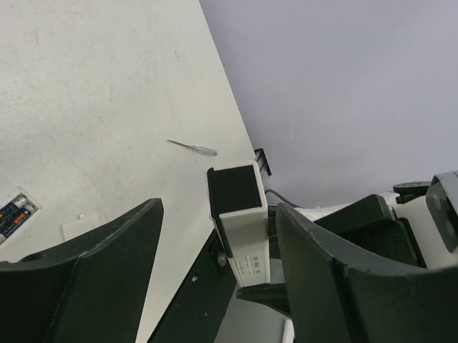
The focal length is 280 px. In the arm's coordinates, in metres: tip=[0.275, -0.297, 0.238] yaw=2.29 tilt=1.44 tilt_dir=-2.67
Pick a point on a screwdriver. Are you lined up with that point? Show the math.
Screwdriver: pixel (202, 150)
Spot straight below the gripper: (10, 238)
Offset right in the image: about 0.280 m
Offset up in the image: about 0.219 m
Image right, in the arm's axes = (cos(yaw), sin(yaw)) = (cos(2.29), sin(2.29)) = (-0.659, 0.752)
Image up, in the arm's axes = (-sin(yaw), cos(yaw)) = (-0.752, -0.659)
Move = offset right * image right + offset up * image up = 0.280 * (-0.659, 0.752) + 0.219 * (-0.752, -0.659) = (-0.349, 0.066) m
New position = tip + move = (0.275, -0.297) + (-0.349, 0.066) = (-0.074, -0.231) m
Length of the move = sqrt((-0.349)^2 + 0.066^2) = 0.355 m
Lined up (within 0.02 m)? 0.355 >= 0.02, so no
